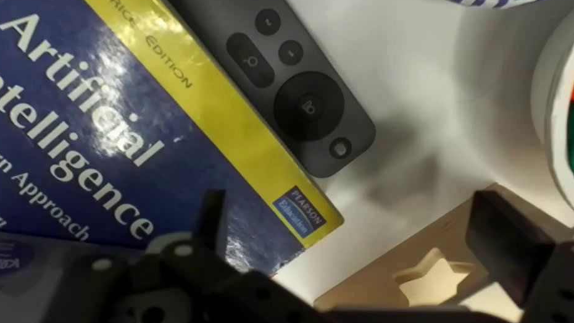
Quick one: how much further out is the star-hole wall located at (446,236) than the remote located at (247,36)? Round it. 4 cm
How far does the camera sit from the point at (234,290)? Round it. 9 cm
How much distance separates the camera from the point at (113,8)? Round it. 18 cm
